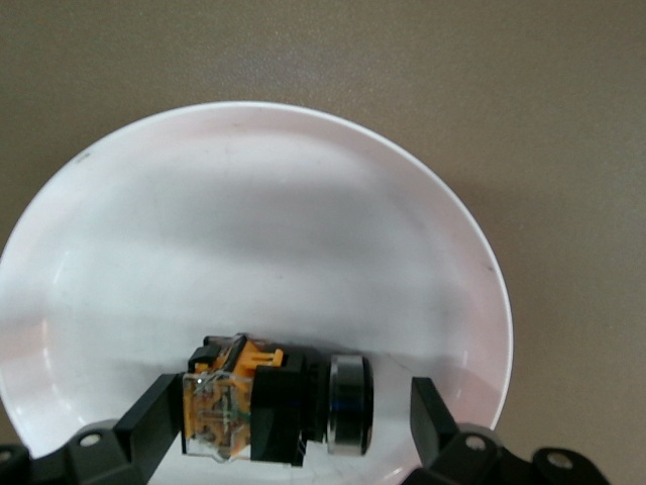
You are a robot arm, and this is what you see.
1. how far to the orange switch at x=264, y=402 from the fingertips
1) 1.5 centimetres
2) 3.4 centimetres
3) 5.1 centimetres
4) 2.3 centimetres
2) 3.4 centimetres
